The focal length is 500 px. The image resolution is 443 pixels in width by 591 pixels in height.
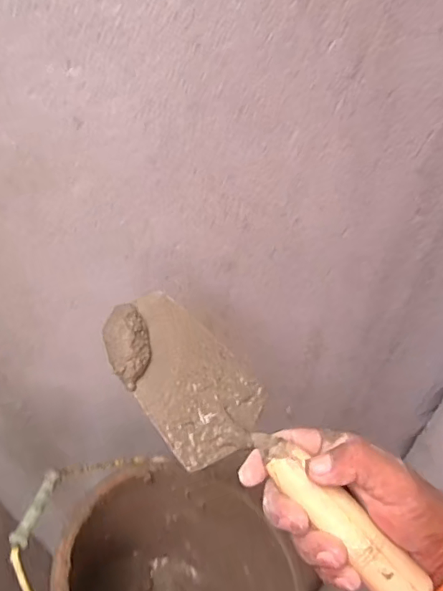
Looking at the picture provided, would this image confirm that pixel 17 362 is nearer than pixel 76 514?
No

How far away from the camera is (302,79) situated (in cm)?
37.8

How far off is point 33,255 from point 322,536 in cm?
36.1

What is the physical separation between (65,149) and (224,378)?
9.00 inches

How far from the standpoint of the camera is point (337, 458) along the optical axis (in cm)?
32.1

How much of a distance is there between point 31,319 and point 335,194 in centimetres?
36.0

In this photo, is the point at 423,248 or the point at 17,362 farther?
the point at 17,362

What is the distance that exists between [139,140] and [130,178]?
0.133ft

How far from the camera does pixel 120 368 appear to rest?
0.382 metres

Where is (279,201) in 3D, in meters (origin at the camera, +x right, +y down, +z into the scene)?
(0.055, -0.090, 0.470)

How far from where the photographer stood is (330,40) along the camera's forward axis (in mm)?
356

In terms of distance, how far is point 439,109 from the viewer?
16.00 inches

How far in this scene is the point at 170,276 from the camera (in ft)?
1.755

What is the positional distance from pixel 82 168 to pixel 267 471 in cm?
28.4

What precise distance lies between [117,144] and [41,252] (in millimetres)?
151

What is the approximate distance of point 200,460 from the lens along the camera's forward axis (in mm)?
381

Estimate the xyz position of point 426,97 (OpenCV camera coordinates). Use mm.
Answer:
(168, -163, 397)

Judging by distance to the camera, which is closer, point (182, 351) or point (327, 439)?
point (327, 439)

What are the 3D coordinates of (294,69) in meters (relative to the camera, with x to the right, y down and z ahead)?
(0.056, -0.173, 0.371)

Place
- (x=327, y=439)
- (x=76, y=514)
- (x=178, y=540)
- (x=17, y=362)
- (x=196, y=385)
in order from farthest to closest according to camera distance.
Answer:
(x=178, y=540), (x=17, y=362), (x=76, y=514), (x=196, y=385), (x=327, y=439)

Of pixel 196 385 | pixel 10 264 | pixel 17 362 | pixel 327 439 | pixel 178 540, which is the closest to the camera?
pixel 327 439

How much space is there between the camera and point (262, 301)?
0.583 meters

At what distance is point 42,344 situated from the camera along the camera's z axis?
597 mm
